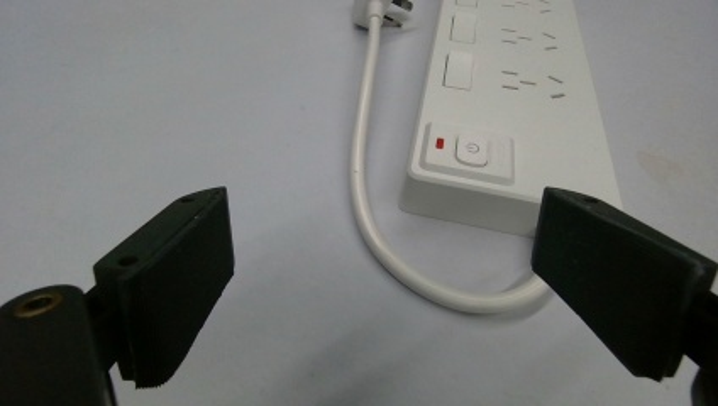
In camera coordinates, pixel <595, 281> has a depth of 8.0 cm.
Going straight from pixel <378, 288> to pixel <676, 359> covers 9.6 cm.
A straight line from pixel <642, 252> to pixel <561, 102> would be 13.3 cm long.
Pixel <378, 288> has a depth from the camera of 14.8 cm.
